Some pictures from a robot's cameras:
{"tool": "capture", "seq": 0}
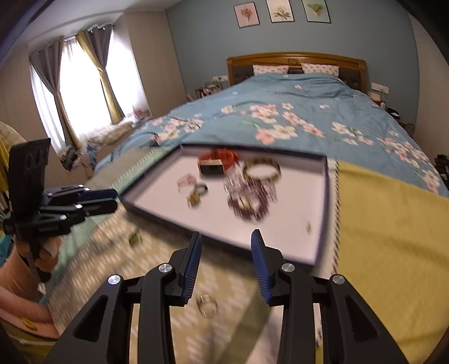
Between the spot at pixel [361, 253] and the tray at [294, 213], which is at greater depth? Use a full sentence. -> Seen from the camera, of the spot at pixel [361, 253] and the tray at [294, 213] the further one is the tray at [294, 213].
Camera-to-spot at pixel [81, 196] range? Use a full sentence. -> The camera sees the spot at pixel [81, 196] at a depth of 6.9 inches.
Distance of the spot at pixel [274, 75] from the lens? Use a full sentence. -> From where the picture was taken, the spot at pixel [274, 75] is about 59.7 inches away.
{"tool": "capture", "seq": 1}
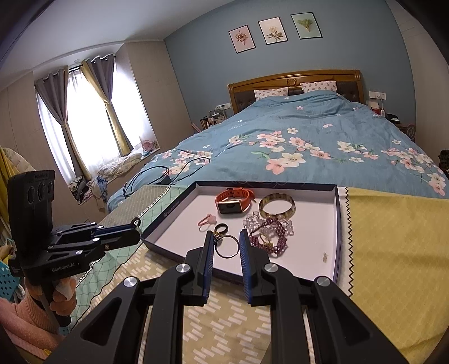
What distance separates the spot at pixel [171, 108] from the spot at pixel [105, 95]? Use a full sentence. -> The direct distance between the spot at pixel [171, 108] and the spot at pixel [105, 95] works out to 44.8 inches.
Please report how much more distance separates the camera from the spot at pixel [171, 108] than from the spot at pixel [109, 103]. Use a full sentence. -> The spot at pixel [171, 108] sits deeper in the scene than the spot at pixel [109, 103], by 24.0 inches.
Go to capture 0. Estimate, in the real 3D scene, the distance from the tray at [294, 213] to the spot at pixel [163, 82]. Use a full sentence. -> The spot at pixel [163, 82] lies at a distance from the tray at [294, 213] of about 111.0 inches.
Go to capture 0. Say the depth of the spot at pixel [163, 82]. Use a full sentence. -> The range from the camera to the spot at pixel [163, 82] is 84.3 inches.
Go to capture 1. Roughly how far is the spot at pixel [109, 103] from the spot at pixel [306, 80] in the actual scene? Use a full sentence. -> Between the spot at pixel [109, 103] and the spot at pixel [306, 80], the distance is 105.6 inches.
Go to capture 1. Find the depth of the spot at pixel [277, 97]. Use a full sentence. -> Relative to the camera, the spot at pixel [277, 97] sits at a depth of 66.4 inches.
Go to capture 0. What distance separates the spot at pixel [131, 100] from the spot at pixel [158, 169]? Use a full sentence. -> The 3D distance between the spot at pixel [131, 100] and the spot at pixel [158, 169] comes to 104.9 inches.
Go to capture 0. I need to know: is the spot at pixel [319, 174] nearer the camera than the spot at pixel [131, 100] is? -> yes
